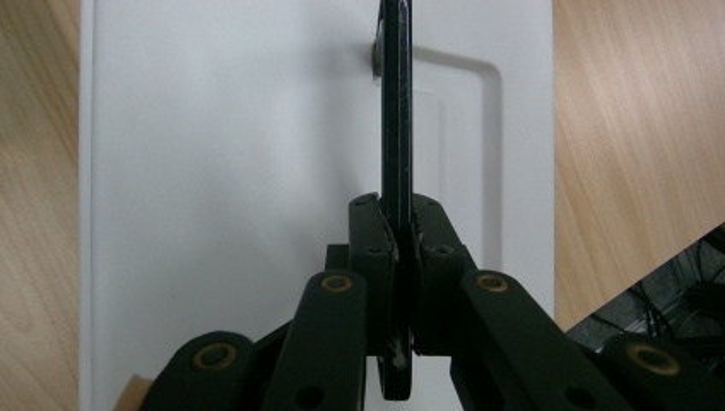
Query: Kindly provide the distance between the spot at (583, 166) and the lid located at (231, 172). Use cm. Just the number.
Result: 21.3
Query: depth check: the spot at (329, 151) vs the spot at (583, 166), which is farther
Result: spot at (583, 166)
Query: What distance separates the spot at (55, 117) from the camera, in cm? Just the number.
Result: 16.3
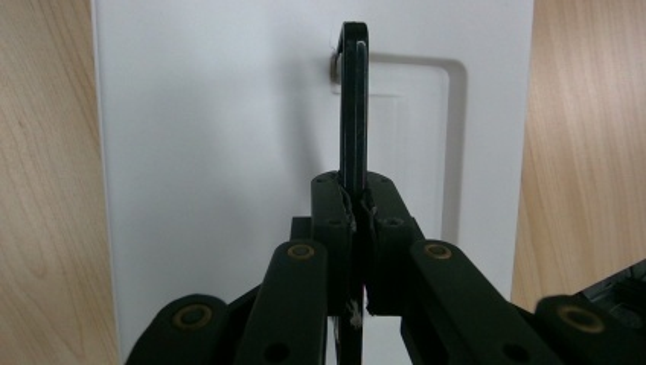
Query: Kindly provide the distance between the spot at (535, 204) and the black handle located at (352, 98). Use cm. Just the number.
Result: 20.0
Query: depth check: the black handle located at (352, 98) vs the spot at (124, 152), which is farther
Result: spot at (124, 152)
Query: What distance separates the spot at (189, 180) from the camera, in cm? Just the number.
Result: 17.9
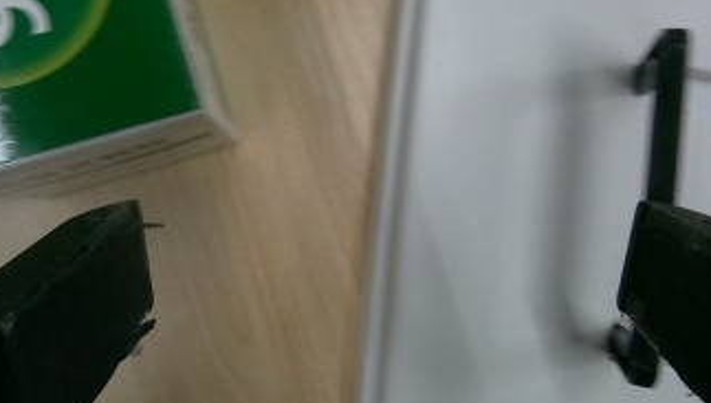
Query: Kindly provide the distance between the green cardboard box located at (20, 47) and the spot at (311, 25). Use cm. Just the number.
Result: 10.7
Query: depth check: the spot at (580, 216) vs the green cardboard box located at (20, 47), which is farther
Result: spot at (580, 216)
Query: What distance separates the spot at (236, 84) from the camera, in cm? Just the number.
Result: 18.2
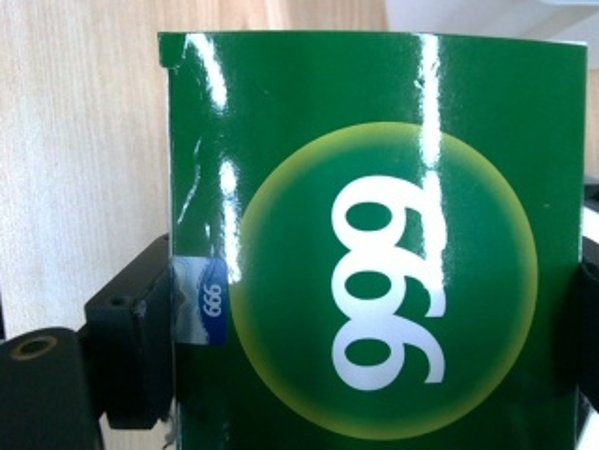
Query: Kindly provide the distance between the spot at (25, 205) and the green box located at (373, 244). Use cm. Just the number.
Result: 19.8
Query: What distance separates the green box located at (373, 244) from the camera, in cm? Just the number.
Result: 7.3
